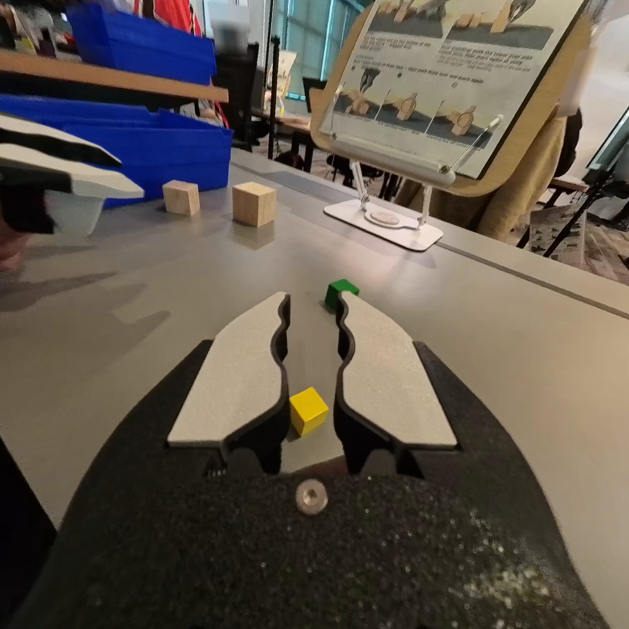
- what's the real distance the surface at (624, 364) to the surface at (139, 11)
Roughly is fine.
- 1.25 m
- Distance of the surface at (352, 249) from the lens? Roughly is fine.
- 0.43 m
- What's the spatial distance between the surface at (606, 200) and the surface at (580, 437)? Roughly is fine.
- 6.62 m
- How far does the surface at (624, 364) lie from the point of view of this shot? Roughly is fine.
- 0.31 m
